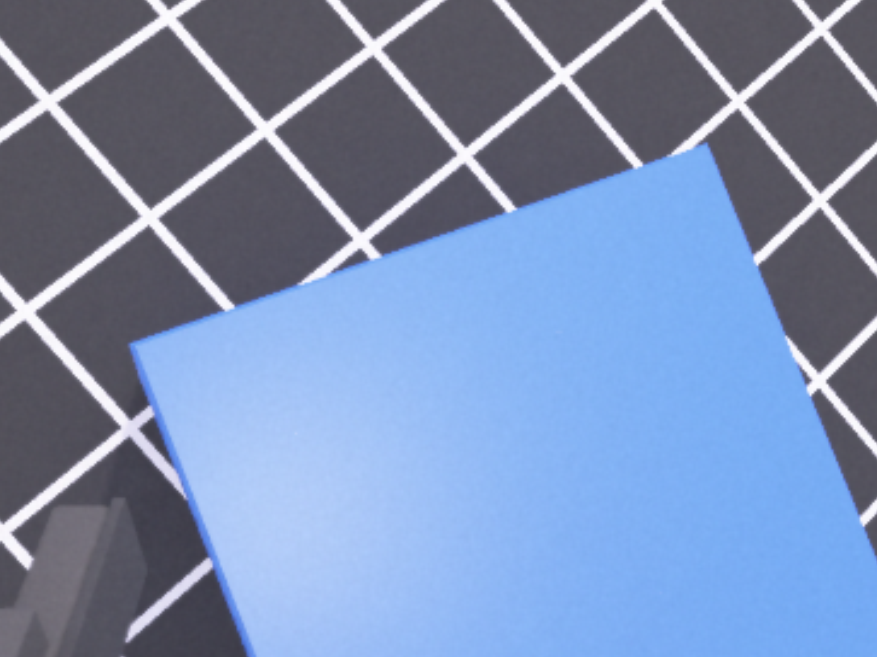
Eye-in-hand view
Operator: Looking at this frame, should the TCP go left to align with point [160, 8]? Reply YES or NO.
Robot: YES
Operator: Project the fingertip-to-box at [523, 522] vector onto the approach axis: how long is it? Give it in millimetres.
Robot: Approx. 64 millimeters
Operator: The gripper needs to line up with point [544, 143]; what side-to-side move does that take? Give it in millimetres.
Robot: 6 millimeters right
